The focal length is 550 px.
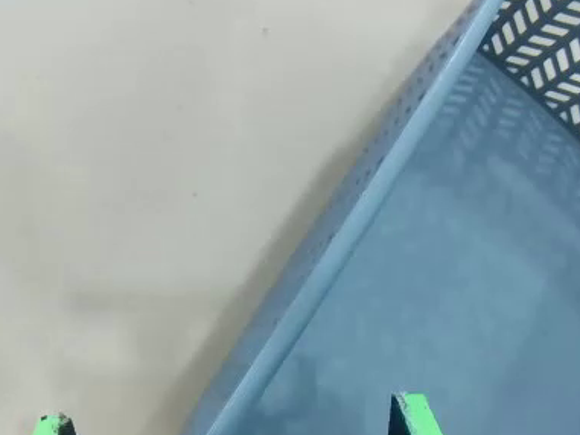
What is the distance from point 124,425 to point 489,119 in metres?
0.252

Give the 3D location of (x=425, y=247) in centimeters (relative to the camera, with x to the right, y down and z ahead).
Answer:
(6.9, 1.4, 27.5)

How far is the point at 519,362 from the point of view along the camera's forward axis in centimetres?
27.4

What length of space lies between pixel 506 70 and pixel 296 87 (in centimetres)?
13.3

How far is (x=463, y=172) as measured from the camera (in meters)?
0.290

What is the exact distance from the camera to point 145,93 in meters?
0.262

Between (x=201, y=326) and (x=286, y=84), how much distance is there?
12.9cm

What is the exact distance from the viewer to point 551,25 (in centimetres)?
26.4

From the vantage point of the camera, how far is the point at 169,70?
0.267 metres

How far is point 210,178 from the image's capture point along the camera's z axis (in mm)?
260

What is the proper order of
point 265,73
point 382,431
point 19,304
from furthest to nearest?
point 265,73 → point 382,431 → point 19,304

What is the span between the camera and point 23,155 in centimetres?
24.0

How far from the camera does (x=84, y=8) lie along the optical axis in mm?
264

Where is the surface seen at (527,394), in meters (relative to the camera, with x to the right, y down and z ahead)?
(0.131, 0.093, 0.272)

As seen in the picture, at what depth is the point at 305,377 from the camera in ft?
0.807

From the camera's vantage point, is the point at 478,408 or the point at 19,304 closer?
the point at 19,304

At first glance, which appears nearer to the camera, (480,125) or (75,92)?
(75,92)

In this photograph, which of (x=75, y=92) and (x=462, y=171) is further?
(x=462, y=171)

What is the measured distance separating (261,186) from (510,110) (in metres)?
0.159

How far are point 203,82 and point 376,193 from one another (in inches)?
6.20

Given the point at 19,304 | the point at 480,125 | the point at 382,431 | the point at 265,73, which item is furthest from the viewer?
the point at 480,125

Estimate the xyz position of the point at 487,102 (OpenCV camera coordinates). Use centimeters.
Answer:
(11.5, -6.8, 30.5)

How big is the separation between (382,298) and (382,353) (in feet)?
0.087
